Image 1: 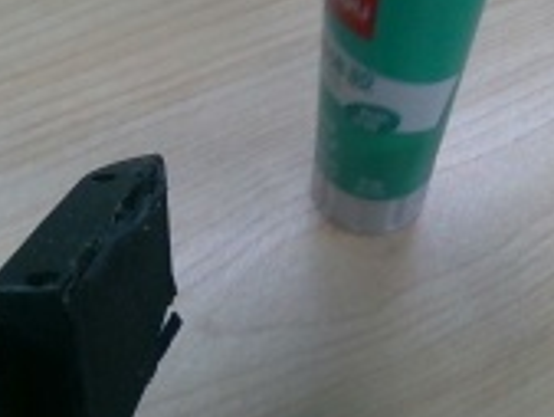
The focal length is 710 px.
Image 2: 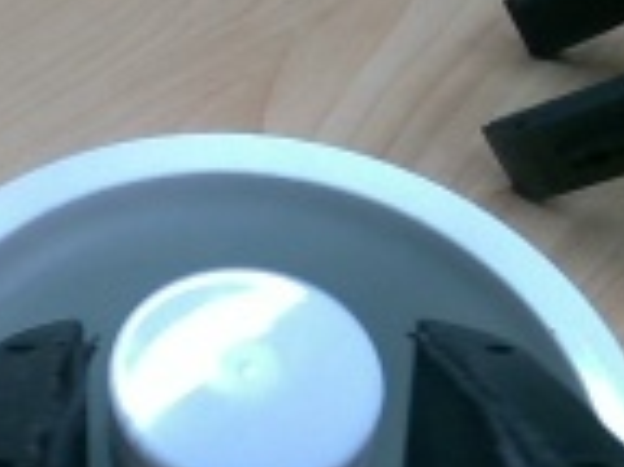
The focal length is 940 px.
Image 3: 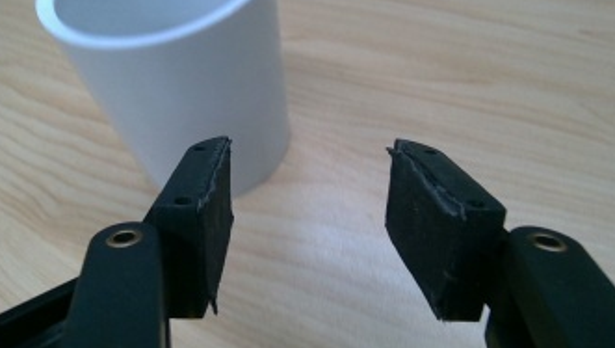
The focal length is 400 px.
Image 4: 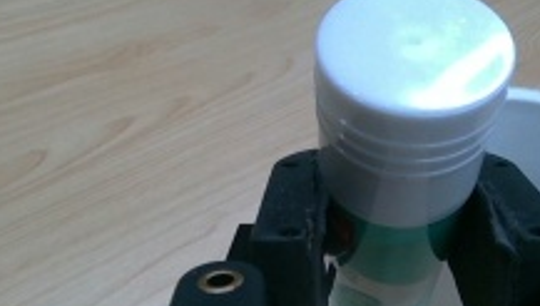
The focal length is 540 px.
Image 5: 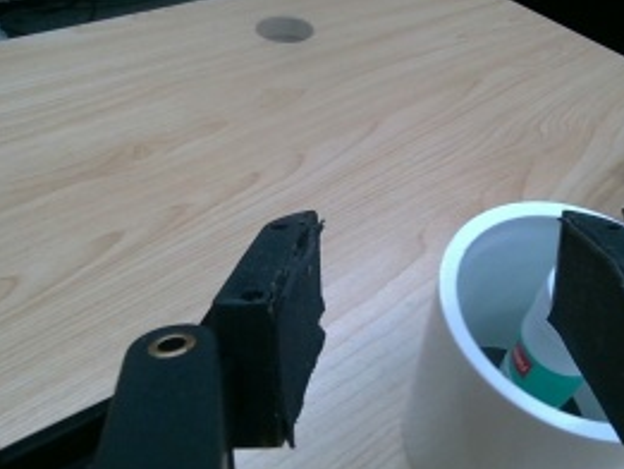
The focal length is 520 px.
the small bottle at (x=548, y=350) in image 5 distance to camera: 0.148 meters
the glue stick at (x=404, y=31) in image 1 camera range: 0.102 meters
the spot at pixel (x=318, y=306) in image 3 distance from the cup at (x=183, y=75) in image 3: 0.102 meters
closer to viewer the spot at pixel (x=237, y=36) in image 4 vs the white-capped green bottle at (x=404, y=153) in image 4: the white-capped green bottle at (x=404, y=153) in image 4
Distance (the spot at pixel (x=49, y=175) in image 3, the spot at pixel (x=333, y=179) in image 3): 0.151 meters
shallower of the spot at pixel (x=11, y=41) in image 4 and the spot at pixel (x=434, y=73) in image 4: the spot at pixel (x=434, y=73) in image 4
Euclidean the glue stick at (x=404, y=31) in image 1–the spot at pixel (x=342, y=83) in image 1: 0.018 meters
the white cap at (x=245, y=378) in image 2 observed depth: 0.083 meters
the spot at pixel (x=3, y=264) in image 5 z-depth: 0.275 meters
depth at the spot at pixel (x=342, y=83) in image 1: 0.116 meters
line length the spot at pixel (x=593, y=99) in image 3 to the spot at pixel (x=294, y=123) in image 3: 0.155 meters
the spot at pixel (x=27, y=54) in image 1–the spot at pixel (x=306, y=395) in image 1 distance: 0.109 meters
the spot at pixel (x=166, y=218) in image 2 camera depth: 0.121 meters
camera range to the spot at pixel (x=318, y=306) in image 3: 0.163 meters
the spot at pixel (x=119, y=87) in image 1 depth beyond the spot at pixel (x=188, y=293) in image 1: 0.027 meters
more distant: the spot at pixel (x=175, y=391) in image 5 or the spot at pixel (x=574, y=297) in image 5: the spot at pixel (x=574, y=297) in image 5
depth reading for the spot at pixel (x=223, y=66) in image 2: 0.287 meters
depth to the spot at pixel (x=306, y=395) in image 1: 0.136 meters
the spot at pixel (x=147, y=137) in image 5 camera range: 0.346 meters
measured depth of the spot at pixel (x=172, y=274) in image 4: 0.255 meters
